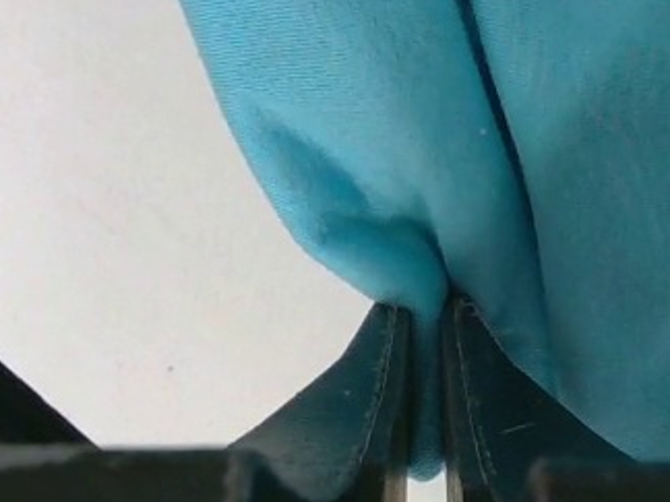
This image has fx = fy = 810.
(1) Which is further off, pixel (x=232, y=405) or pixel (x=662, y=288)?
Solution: Of pixel (x=232, y=405) and pixel (x=662, y=288), the more remote from the camera is pixel (x=232, y=405).
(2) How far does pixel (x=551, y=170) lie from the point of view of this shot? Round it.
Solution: The depth at pixel (x=551, y=170) is 13 centimeters.
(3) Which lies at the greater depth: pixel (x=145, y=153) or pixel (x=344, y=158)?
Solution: As for pixel (x=145, y=153) and pixel (x=344, y=158), the farther away is pixel (x=145, y=153).
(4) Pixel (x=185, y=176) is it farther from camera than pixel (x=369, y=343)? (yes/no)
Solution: yes
